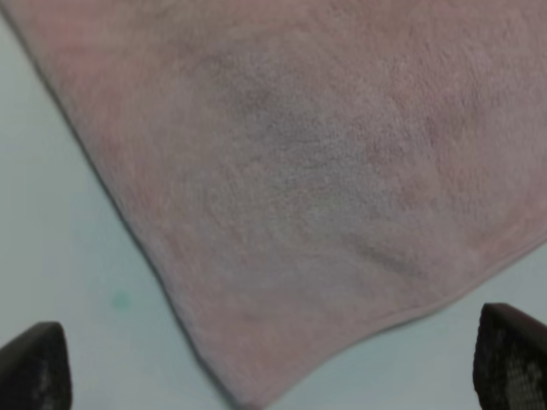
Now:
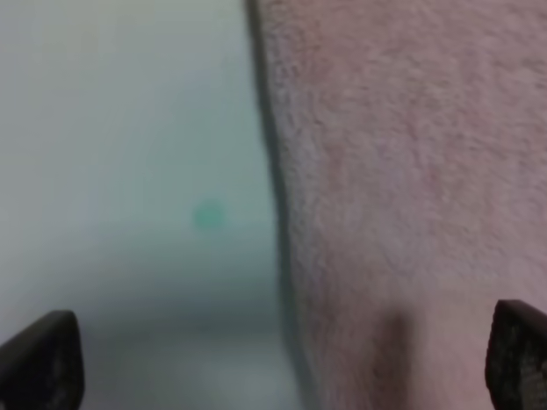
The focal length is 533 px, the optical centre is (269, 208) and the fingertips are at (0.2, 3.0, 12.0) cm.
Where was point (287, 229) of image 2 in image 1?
[166, 290]
